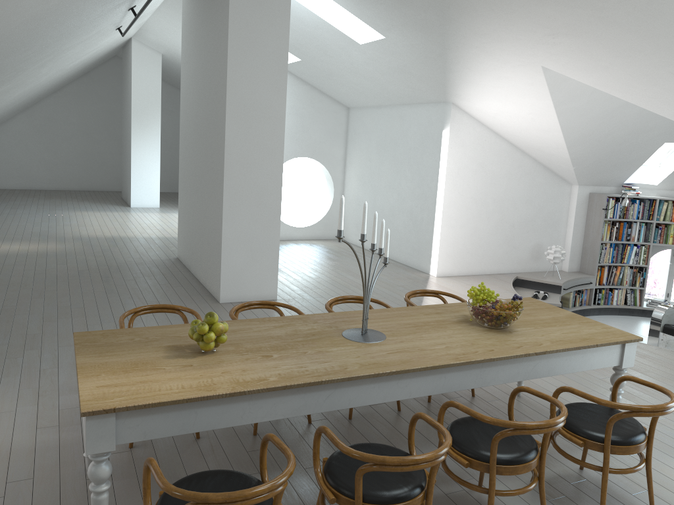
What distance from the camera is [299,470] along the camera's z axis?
3449 mm

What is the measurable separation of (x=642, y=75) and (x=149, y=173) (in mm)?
12039

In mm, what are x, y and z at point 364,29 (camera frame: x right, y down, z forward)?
(364, -2746, 7779)

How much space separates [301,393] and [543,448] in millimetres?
1250

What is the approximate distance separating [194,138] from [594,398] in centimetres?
629

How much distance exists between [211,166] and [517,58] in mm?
3702

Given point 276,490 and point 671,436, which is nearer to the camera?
point 276,490

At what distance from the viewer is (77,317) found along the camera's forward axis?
5.95 m

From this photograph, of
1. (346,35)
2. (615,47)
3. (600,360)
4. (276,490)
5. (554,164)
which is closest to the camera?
(276,490)

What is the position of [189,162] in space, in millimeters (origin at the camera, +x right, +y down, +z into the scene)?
(-2091, -1033, 8255)

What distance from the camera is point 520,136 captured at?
28.3 feet

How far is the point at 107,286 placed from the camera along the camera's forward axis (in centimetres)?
722

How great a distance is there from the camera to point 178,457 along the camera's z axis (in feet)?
11.5

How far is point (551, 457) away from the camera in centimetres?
377

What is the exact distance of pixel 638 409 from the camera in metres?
2.90

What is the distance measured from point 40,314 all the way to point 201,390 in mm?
4175

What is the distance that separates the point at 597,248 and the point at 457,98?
3.69 meters

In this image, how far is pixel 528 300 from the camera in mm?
4581

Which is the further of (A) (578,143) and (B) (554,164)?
(B) (554,164)

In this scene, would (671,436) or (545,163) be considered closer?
(671,436)

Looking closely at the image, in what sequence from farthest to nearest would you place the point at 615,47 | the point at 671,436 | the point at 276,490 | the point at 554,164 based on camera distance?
the point at 554,164 > the point at 615,47 > the point at 671,436 > the point at 276,490

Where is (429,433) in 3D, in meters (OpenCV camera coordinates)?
(0.63, 1.36, 3.99)

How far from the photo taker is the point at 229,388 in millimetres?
2640
